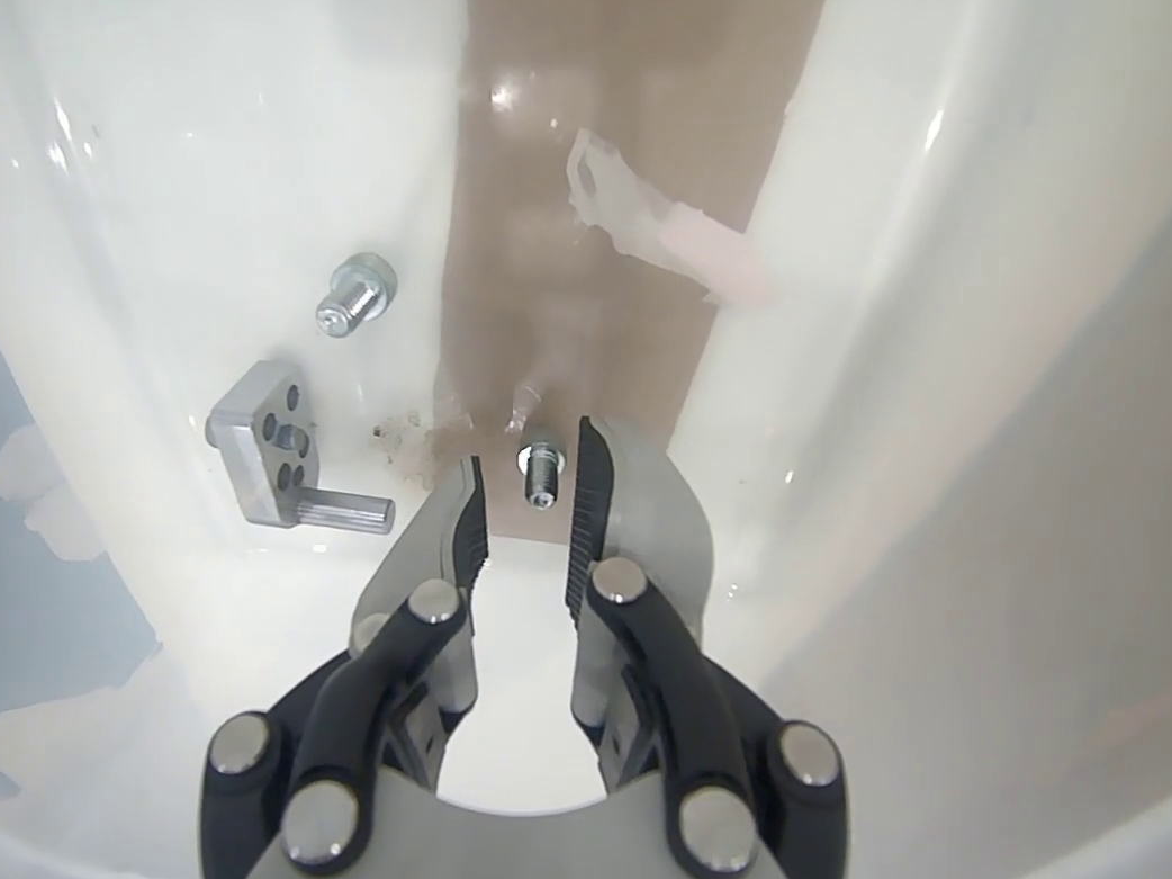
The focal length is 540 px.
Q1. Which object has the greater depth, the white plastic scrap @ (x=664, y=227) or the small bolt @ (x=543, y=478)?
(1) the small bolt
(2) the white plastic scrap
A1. 1

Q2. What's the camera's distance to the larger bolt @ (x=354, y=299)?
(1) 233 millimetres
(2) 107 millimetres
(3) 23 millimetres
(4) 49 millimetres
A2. 2

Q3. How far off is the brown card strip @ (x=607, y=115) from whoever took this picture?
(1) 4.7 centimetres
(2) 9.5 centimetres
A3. 2

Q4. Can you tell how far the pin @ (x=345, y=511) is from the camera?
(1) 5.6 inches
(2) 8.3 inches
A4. 1

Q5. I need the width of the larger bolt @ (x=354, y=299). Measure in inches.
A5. 0.5 inches

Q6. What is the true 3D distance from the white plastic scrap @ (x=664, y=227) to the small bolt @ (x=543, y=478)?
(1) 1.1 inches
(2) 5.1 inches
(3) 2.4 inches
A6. 3

